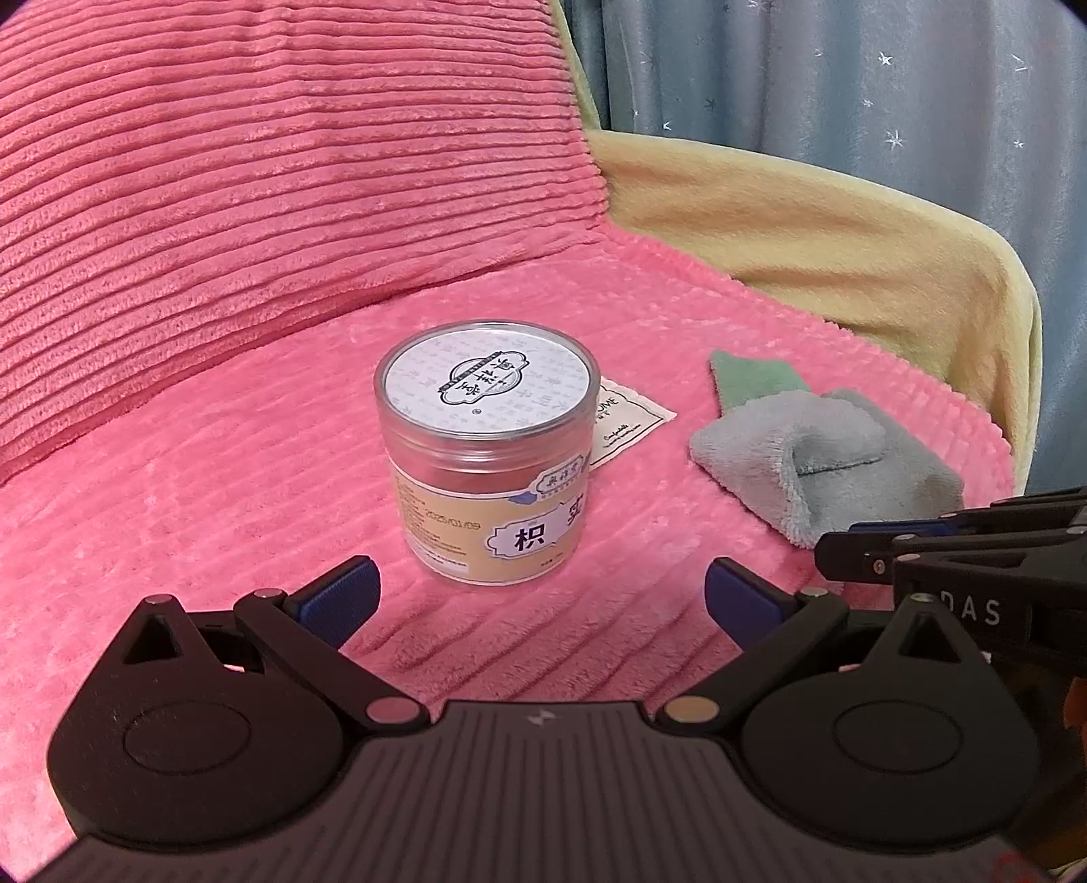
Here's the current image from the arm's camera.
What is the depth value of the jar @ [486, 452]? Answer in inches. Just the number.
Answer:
6.5
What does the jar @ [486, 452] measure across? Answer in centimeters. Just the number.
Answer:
7.5
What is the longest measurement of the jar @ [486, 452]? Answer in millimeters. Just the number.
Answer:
115
